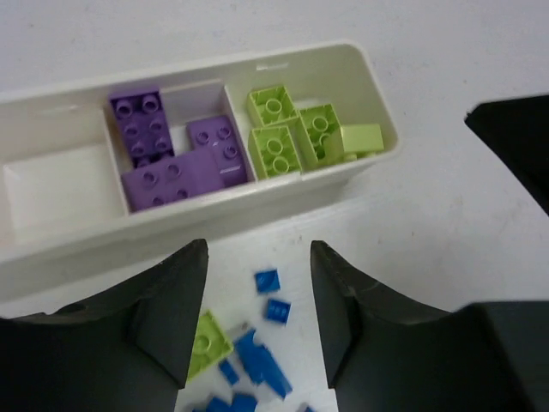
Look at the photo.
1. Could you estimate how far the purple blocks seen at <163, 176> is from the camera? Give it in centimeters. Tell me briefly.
20.6 cm, roughly.
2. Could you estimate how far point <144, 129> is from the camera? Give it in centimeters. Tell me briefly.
22.3 cm, roughly.
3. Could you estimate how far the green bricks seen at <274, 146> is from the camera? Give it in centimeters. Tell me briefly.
26.1 cm, roughly.
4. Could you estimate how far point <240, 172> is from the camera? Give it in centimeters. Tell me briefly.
24.8 cm, roughly.
